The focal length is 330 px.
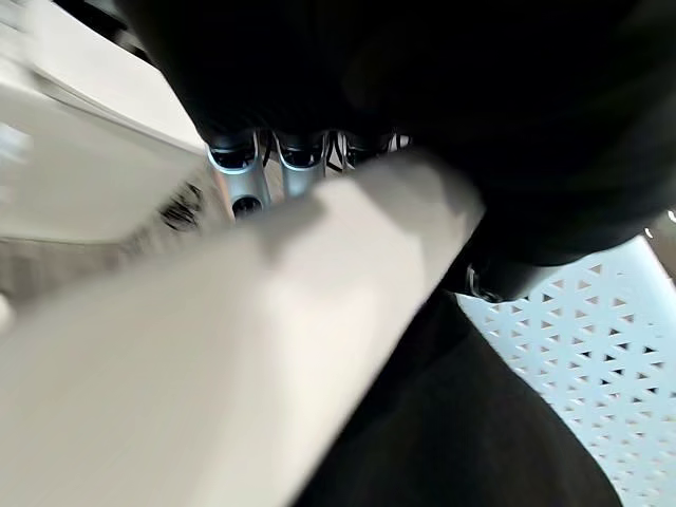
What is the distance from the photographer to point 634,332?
16.1 centimetres

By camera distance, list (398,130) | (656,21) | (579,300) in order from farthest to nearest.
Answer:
(579,300)
(398,130)
(656,21)

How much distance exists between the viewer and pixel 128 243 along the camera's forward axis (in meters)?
0.909

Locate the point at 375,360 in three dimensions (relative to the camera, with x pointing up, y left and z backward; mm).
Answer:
(-16, -6, -62)

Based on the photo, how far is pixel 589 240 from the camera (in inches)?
2.76

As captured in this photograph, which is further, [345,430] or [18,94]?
[18,94]

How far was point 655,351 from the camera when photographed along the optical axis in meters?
0.159

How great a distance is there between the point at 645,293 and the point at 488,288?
11.3 cm

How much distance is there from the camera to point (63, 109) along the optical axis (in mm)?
581

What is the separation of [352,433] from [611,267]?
16.0 cm

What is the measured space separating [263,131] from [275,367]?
7.5cm

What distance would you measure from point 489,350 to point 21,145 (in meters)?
0.850

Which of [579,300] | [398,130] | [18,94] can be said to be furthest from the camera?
[18,94]

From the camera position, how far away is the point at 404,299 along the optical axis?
6.6cm

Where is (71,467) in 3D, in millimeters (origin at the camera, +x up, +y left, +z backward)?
(-24, 34, -41)

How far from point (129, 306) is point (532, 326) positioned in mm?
206

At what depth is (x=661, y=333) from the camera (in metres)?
0.155

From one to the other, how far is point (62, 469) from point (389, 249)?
5.8 cm

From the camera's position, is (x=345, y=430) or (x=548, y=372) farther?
(x=548, y=372)

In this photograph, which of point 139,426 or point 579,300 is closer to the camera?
point 139,426

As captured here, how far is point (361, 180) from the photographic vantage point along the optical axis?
0.066m

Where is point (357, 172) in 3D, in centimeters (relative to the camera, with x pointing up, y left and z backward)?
(2.0, -0.2, -6.7)

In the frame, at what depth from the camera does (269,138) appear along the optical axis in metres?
0.120
